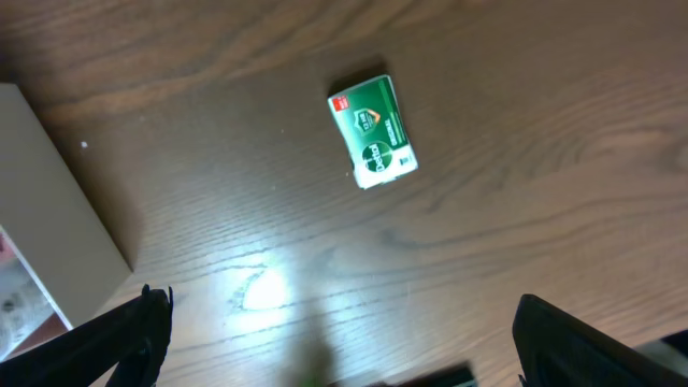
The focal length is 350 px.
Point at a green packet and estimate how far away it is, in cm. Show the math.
Location: (363, 108)
Edges: (357, 85), (391, 180)
Size in the image = √((391 − 357)² + (180 − 85)²) = 101 px
Physical size ≈ 8.6 cm
Distance from the camera = focal length × physical size / size in the image = 350 × 8.6 / 101 = 29.8 cm
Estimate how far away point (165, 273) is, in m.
0.342
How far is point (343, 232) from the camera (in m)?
0.352
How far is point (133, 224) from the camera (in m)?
0.325
